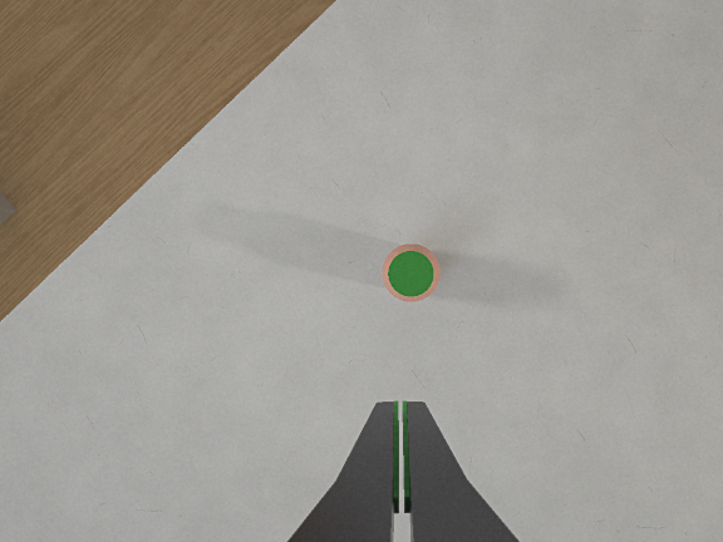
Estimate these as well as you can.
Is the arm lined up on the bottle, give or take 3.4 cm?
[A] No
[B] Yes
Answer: B
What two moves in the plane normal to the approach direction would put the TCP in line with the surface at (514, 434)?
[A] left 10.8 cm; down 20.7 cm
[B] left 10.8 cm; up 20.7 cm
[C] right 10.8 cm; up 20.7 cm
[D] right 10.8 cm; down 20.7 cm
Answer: D
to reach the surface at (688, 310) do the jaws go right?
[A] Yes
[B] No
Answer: A
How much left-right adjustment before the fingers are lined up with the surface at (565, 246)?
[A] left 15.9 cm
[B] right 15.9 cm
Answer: B
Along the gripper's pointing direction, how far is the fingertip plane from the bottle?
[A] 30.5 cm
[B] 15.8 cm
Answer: B
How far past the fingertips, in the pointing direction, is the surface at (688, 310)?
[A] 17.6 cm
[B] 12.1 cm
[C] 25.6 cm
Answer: C
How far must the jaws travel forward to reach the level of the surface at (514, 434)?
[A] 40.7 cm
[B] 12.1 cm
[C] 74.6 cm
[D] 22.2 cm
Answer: D
